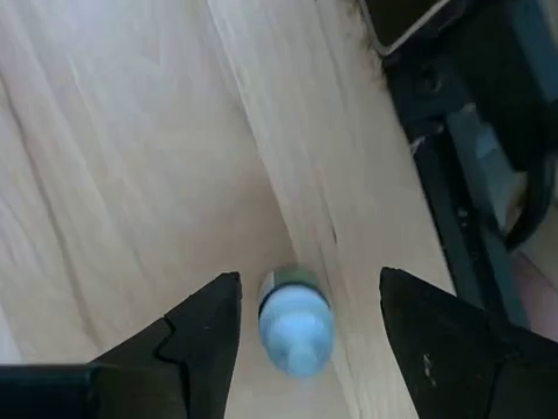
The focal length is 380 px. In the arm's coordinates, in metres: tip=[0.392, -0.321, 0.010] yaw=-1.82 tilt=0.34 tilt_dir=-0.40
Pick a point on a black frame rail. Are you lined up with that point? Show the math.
Black frame rail: pixel (469, 175)
Where the gripper would land: (308, 279)
Gap right in the picture ≈ 0.052 m
Gap up in the picture ≈ 0.031 m
Picture right, in the arm's axes = (cos(yaw), sin(yaw)) = (cos(-1.82), sin(-1.82)) = (-0.247, -0.969)
Picture up, in the arm's axes = (-sin(yaw), cos(yaw)) = (0.969, -0.247)
Move = gap right × picture right + gap up × picture up = 0.052 × (-0.247, -0.969) + 0.031 × (0.969, -0.247) = (0.017, -0.058) m
New position = tip + move = (0.392, -0.321) + (0.017, -0.058) = (0.409, -0.379) m
Length of the move = √(0.017² + (-0.058)²) = 0.060 m
Lined up (within 0.02 m)? 0.060 ≥ 0.02, so no
